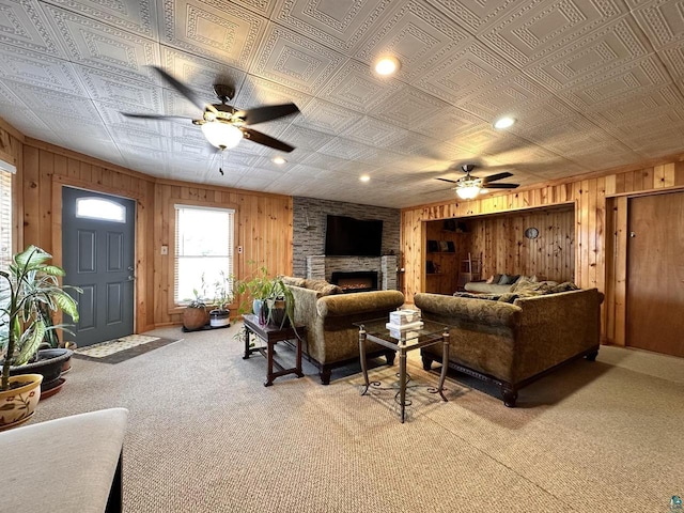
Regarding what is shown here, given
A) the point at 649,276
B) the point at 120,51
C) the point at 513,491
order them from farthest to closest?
the point at 649,276
the point at 120,51
the point at 513,491

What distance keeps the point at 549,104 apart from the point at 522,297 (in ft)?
5.37

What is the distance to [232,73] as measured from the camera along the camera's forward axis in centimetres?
203

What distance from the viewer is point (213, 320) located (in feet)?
16.6

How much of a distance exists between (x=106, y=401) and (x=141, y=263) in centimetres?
278

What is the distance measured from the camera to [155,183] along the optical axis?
4934 millimetres

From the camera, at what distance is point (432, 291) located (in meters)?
8.13

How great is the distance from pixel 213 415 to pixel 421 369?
2113 mm

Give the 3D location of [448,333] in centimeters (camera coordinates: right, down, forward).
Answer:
(92, 67, 252)

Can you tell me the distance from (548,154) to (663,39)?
1.97 meters

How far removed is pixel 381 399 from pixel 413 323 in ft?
2.35

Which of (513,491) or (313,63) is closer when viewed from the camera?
(513,491)

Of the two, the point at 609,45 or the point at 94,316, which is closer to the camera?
the point at 609,45

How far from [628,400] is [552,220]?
5182mm

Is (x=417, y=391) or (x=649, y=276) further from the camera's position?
(x=649, y=276)

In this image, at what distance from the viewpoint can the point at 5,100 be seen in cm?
251

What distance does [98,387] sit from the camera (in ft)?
9.00

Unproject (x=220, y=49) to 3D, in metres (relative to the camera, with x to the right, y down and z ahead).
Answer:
(-0.75, -1.27, 1.80)

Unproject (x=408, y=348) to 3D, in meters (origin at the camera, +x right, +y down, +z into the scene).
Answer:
(0.53, 0.73, 2.30)

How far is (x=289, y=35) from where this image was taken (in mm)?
1682

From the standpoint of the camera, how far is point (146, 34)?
168 cm

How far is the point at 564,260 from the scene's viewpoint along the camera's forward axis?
6480 mm

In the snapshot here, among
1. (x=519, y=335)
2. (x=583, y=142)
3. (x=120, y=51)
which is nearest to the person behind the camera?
(x=120, y=51)
